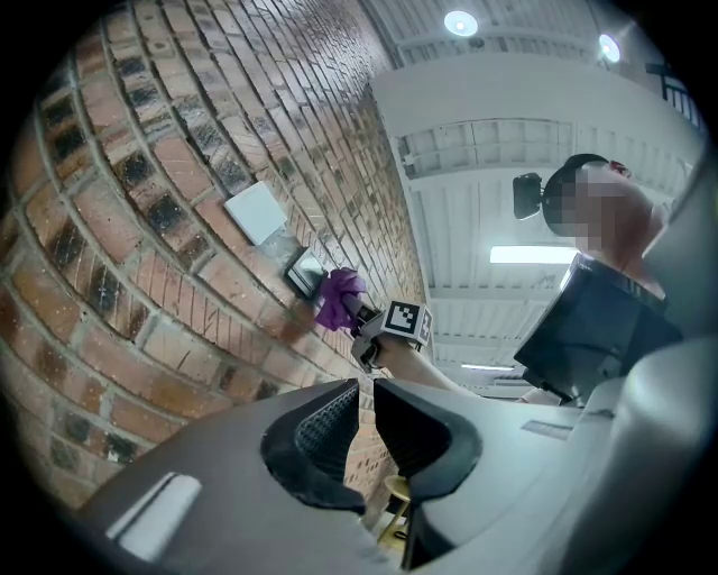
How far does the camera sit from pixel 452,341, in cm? 288.0cm
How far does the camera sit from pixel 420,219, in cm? 158.2cm
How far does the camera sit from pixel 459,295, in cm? 206.3cm
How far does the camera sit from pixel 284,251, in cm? 31.5cm
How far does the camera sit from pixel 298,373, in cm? 33.7cm
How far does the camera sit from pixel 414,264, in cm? 129.4cm
